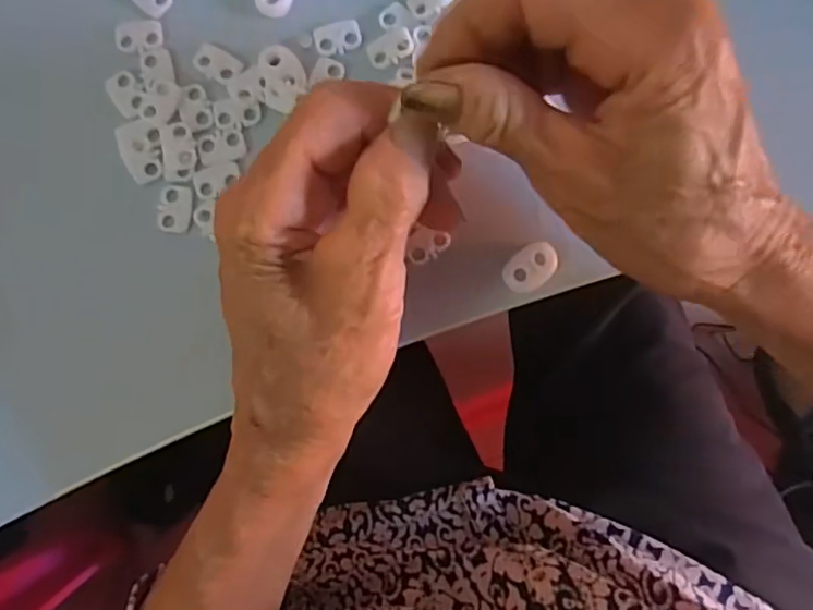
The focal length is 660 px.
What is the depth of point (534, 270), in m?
0.252
